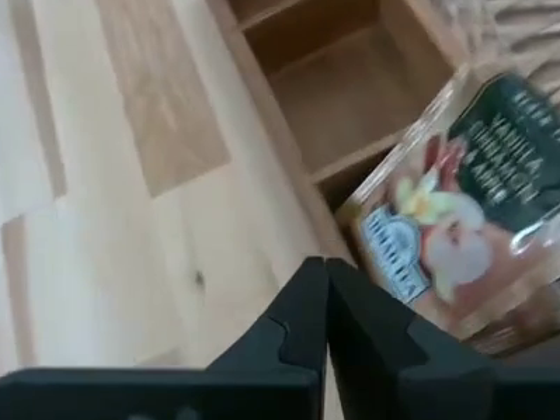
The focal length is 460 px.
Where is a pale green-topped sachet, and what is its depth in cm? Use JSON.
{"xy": [490, 198], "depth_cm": 12.5}
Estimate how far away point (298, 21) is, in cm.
20.0
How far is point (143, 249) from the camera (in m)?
0.223
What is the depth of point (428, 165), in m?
0.140
